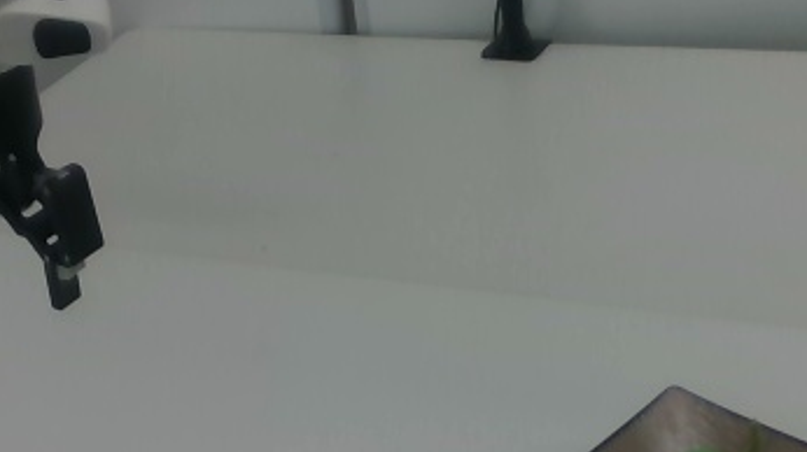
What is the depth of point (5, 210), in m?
0.883
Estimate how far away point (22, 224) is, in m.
0.881
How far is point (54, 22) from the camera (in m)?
0.813
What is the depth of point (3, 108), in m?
0.839
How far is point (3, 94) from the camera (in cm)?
83.5
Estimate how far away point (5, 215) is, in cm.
88.5
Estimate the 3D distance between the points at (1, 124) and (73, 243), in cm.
8.4
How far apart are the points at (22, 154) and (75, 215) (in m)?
0.049
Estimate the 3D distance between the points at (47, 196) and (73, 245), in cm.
3.5
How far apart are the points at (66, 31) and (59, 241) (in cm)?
13.1
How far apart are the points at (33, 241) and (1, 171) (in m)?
0.049
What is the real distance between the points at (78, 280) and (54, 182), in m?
0.083
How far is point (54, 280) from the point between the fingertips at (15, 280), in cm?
5.6
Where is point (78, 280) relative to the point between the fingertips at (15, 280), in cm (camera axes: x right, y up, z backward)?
4.8, -0.2, 3.5
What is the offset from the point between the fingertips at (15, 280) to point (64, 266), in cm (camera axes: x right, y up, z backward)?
4.2, 0.7, 5.2
